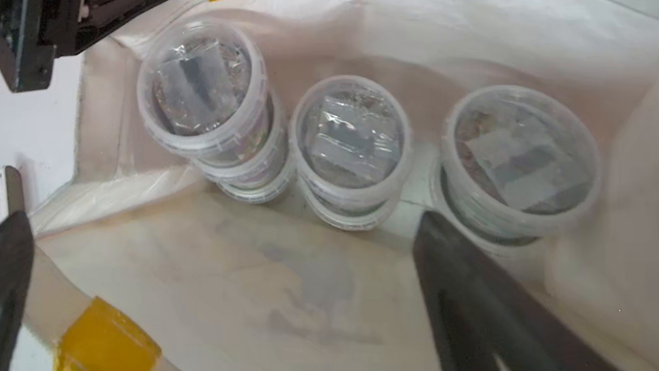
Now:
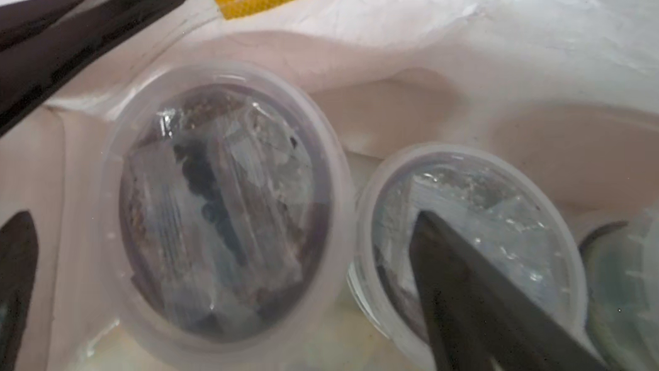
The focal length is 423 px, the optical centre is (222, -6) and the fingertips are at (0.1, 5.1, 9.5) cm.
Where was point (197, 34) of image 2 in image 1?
[195, 9]
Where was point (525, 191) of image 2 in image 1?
[388, 100]
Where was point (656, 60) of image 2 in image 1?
[457, 19]
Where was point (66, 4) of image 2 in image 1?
out of view
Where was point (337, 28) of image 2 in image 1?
[272, 7]
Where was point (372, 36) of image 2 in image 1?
[294, 12]
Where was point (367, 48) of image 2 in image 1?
[292, 19]
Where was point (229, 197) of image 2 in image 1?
[206, 82]
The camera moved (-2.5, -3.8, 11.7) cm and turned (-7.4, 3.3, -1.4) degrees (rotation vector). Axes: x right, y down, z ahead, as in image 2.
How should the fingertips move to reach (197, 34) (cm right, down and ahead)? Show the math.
Same point in image 1: (195, 9)
Lens distortion: small
With the camera's turn undone = (195, 9) rotated by (7.4, -3.3, 1.4) degrees = (171, -47)
Disparity in y = -47 − 34 = -81 px
Pixels from centre = -47 − (-6) = -41 px
Depth = (focal length × move down − pixels from centre × move ahead) / disparity = (423 × (-3.8) − (-41) × 11.7) / (-81) = (-1607.4 − (-479.7)) / (-81) = -1127.7 / (-81) = 13.9 cm
Right of the camera = (x − centre x) × depth / focal length = (197 − 222) × 13.9 / 423 = -0.8 cm
Down from the camera = (y − centre y) × depth / focal length = (34 − (-6)) × 13.9 / 423 = 1.3 cm
From the fingertips = (right, down, depth) − fingertips = (-0.8, 1.3, 13.9) − (0.1, 5.1, 9.5) = (-0.9, -3.8, 4.4) cm
Between the fingers? no
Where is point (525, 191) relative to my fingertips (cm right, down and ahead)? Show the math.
Same point in image 1: (388, 100)
Lens distortion: small
With the camera's turn undone = (388, 100) rotated by (7.4, -3.3, 1.4) degrees = (355, 45)
Disparity in x = 355 − 525 = -170 px
Pixels from centre = 355 − 222 = 133 px
Depth = (focal length × move right − pixels from centre × move ahead) / disparity = (423 × (-2.5) − 133 × 11.7) / (-170) = (-1057.5 − 1556.1) / (-170) = -2613.6 / (-170) = 15.4 cm
Right of the camera ≈ 11.1 cm
Down from the camera ≈ 6.7 cm
From the fingertips = (right, down, depth) − fingertips = (11.1, 6.7, 15.4) − (0.1, 5.1, 9.5) = (11.0, 1.6, 5.9) cm
Between the fingers? no
